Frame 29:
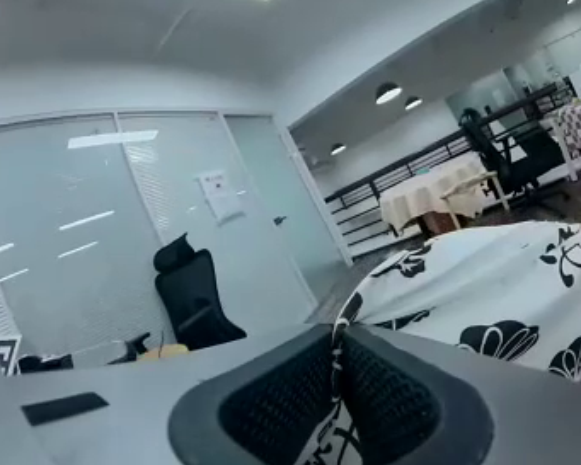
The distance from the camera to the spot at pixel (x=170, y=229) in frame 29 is 6.7 feet.
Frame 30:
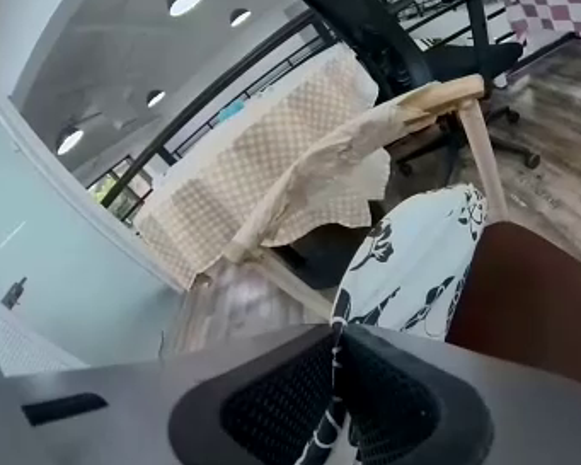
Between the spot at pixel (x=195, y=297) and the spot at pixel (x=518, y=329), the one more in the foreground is the spot at pixel (x=518, y=329).
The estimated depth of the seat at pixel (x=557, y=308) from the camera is 0.8 feet.
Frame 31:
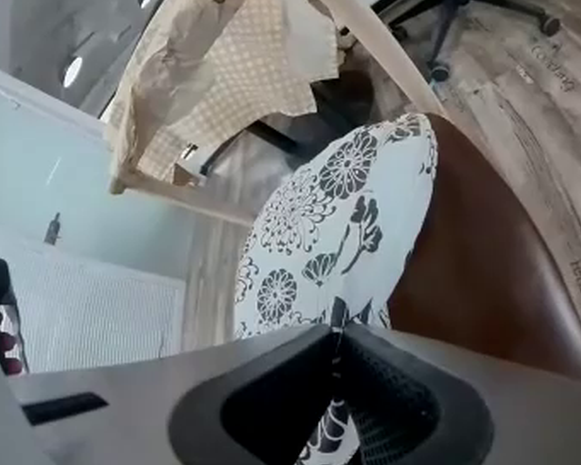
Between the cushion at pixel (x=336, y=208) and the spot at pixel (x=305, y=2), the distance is 1.6 feet.
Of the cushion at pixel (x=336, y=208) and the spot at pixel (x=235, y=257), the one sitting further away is the spot at pixel (x=235, y=257).
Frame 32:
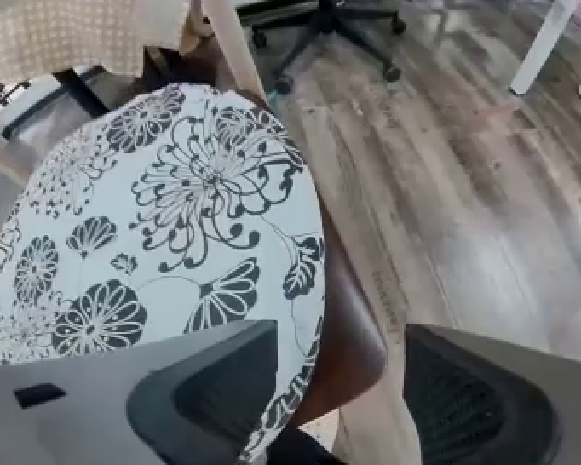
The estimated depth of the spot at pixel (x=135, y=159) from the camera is 0.8 feet.
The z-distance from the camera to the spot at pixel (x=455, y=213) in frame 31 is 0.7 feet.
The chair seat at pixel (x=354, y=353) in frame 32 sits 0.6 feet from the camera.
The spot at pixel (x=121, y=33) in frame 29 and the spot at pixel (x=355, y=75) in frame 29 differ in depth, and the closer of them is the spot at pixel (x=121, y=33) in frame 29.
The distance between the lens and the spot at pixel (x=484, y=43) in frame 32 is 2.6 feet.
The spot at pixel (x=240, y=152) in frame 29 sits 9.5 feet from the camera.
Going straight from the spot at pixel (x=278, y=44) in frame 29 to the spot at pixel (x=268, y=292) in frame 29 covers 11.0 feet.
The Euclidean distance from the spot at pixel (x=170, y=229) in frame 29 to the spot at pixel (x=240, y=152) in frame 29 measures 4.2 feet.
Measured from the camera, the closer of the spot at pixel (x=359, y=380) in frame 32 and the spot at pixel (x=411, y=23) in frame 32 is the spot at pixel (x=359, y=380) in frame 32.
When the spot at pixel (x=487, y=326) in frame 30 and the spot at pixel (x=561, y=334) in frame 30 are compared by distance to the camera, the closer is the spot at pixel (x=561, y=334) in frame 30.
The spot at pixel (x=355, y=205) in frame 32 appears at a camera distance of 2.2 feet.
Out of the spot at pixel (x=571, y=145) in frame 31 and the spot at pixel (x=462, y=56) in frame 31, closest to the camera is the spot at pixel (x=571, y=145) in frame 31.
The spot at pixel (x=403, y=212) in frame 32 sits 2.1 feet from the camera.
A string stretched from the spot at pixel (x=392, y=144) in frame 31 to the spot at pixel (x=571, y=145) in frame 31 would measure 1.9 feet.
